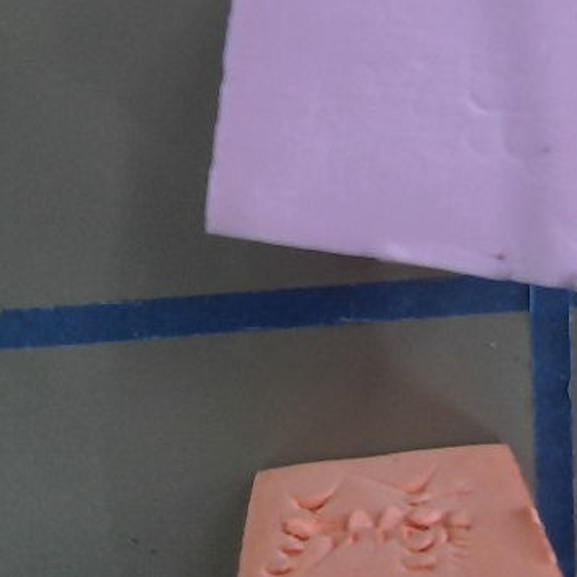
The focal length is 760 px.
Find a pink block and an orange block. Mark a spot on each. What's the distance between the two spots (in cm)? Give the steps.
Pink block: pixel (435, 56), depth ~ 11.3 cm
Orange block: pixel (396, 538), depth ~ 14.6 cm
Difference across the image ~ 8.6 cm
Depth difference = 14.6 - 11.3 = 3.3 cm
Distance = sqrt(difference across the image**2 + depth difference**2) = sqrt(8.6**2 + 3.3**2) = 9.2 cm
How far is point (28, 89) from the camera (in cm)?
17.0
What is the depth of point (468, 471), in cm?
17.0
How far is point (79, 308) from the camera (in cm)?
17.7
